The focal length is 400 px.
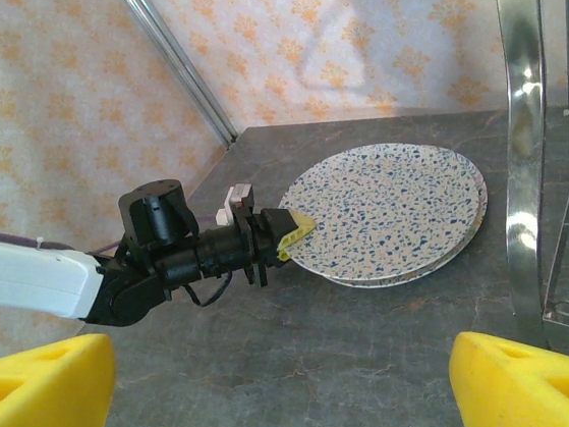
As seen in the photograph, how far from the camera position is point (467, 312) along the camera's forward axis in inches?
15.92

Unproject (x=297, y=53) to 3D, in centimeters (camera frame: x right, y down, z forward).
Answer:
(2.4, -28.6, 70.2)

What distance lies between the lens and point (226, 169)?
850 millimetres

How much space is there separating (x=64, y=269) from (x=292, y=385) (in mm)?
266

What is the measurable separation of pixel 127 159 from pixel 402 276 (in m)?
0.614

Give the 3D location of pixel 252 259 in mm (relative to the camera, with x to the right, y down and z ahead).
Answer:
(-38, 55, 481)

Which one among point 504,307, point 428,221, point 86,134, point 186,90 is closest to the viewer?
point 504,307

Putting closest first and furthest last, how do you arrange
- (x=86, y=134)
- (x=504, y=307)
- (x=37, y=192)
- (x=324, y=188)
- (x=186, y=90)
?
(x=504, y=307), (x=324, y=188), (x=37, y=192), (x=86, y=134), (x=186, y=90)

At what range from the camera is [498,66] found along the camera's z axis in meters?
0.541

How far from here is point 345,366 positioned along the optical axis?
426mm

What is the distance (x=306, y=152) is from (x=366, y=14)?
0.260m

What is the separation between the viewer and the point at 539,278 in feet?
0.925

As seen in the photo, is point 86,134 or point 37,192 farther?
point 86,134

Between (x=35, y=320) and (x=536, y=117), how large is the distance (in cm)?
81.1

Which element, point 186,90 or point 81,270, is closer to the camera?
point 81,270

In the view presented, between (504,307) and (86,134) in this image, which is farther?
(86,134)

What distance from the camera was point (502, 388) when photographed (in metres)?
0.075

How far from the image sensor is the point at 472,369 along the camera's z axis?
0.281ft

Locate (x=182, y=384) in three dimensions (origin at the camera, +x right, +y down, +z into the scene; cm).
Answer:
(-13.0, 21.8, 51.0)

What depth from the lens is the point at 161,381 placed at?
53.1 centimetres

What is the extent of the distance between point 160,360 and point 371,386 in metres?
0.306

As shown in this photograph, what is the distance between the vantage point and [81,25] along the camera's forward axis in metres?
0.719

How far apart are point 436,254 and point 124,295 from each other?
34.0cm
